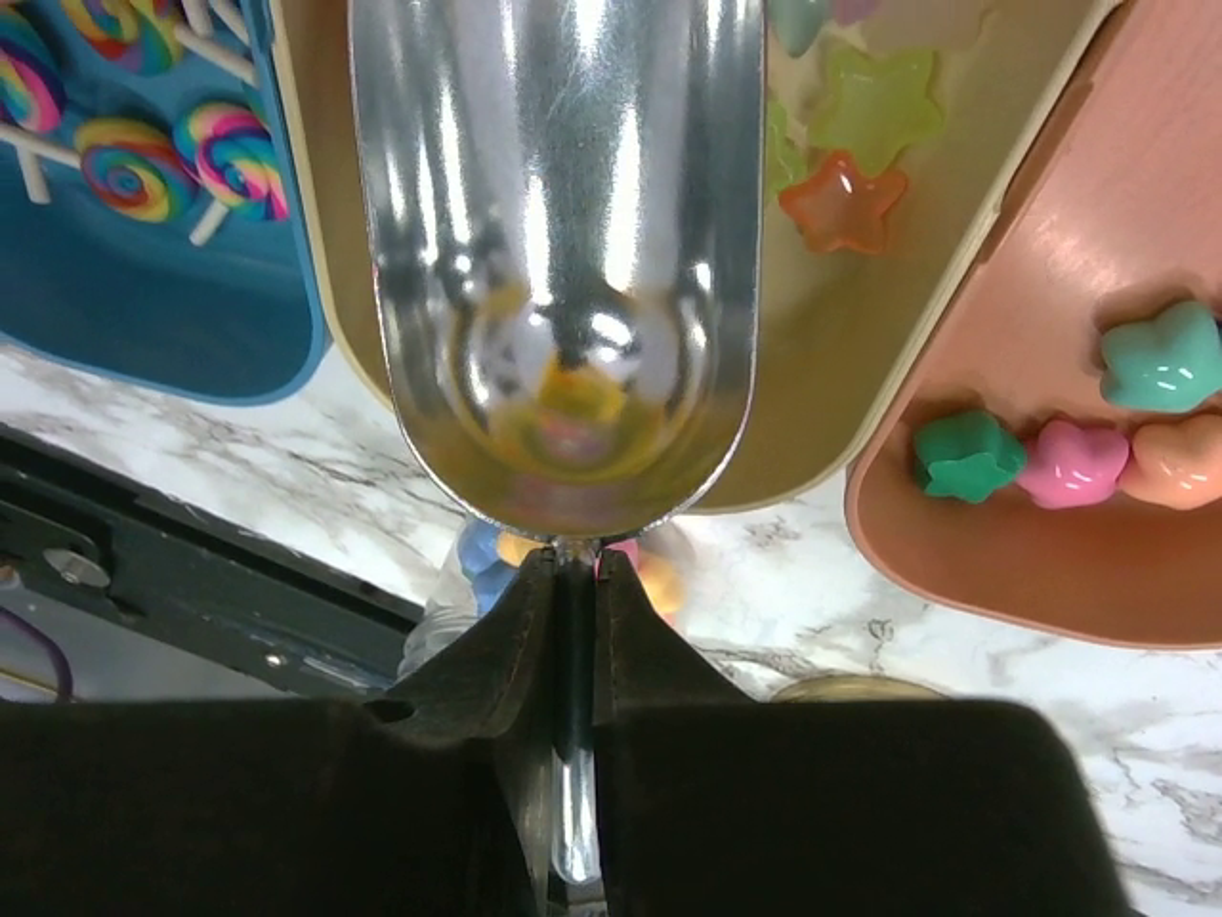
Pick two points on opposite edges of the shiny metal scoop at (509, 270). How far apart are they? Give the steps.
Real size ≈ 5.9 cm
Edges: (375, 270), (757, 270)
Size in the image = 757 - 375 = 382 px
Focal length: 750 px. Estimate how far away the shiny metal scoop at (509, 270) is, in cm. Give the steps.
Distance = focal length * real size / size in the image = 750 * 5.9 / 382 = 11.6 cm
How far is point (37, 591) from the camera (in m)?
0.395
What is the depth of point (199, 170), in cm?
16.0
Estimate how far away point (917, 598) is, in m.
0.239
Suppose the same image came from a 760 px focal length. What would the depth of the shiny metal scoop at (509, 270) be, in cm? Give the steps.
Distance = focal length * real size / size in the image = 760 * 5.9 / 382 = 11.7 cm
